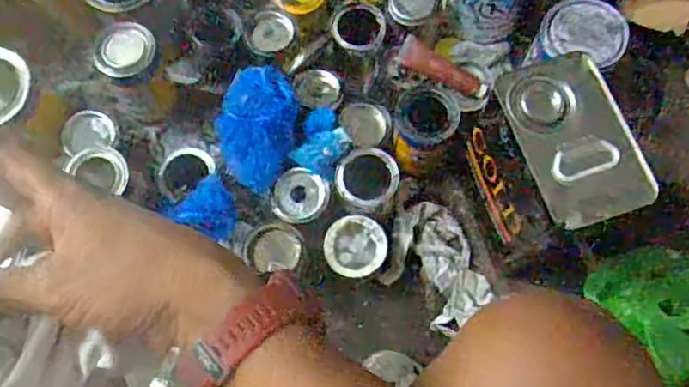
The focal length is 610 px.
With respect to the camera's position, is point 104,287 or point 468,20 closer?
point 104,287

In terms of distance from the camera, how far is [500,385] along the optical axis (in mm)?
330

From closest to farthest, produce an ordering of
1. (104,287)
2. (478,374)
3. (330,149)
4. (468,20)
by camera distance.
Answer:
(104,287), (478,374), (330,149), (468,20)

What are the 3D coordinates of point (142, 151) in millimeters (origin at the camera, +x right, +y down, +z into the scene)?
(-283, -59, 851)

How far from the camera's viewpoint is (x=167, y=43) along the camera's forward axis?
2.733 ft

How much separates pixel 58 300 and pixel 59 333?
0.031m

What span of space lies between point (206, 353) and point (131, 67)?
526 millimetres

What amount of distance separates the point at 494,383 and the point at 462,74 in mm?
505

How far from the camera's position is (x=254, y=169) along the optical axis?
733 mm

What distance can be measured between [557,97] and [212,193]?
0.398 meters

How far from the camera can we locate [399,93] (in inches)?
30.17

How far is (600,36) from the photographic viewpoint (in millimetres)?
724

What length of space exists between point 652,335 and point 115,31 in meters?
0.713

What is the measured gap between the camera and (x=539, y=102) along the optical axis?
59.8cm

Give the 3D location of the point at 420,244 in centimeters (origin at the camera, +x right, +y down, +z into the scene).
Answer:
(9.7, 6.6, 77.2)

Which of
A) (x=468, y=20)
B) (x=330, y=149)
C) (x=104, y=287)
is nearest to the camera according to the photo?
(x=104, y=287)

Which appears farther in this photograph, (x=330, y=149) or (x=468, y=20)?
(x=468, y=20)

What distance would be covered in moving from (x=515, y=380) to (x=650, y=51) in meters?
0.571

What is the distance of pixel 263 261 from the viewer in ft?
2.279

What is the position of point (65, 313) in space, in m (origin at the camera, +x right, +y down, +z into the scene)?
(-0.131, 0.057, 0.286)

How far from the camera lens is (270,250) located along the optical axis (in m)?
0.694

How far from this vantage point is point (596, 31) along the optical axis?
728 mm

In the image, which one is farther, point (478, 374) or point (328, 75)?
point (328, 75)
